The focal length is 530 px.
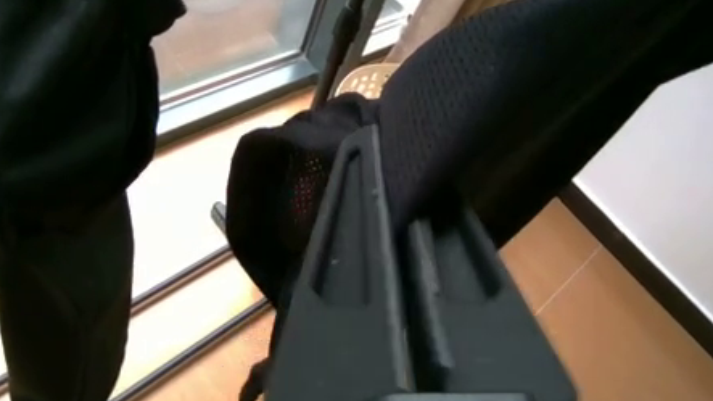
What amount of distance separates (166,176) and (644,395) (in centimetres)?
145.3

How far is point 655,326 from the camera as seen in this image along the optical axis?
163.5cm

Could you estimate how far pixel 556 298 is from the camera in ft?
5.239

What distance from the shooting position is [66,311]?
302 mm

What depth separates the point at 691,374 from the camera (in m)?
1.571

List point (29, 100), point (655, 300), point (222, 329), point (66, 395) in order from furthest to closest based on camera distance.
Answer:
point (655, 300)
point (222, 329)
point (66, 395)
point (29, 100)

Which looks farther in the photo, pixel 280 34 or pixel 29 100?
pixel 280 34

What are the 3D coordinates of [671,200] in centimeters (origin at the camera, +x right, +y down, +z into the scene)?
(92.7, -0.1, 153.8)

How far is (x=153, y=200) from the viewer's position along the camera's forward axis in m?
1.358

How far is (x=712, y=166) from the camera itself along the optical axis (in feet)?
4.621

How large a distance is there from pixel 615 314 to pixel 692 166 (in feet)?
1.624

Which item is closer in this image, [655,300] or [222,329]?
[222,329]

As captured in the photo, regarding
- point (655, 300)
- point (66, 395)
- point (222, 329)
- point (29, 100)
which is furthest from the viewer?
point (655, 300)

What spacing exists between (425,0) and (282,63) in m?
0.499

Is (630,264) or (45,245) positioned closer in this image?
(45,245)

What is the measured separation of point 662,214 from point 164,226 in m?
1.430

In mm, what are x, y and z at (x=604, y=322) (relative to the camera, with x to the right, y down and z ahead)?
(742, 364, 1590)

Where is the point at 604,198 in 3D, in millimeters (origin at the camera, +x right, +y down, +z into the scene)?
(816, -8, 1726)

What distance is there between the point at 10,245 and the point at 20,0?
0.115 metres

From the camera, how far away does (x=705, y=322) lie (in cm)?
158.6

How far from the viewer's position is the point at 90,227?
0.980 ft

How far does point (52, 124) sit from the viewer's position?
0.777ft

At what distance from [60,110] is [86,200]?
0.177 feet
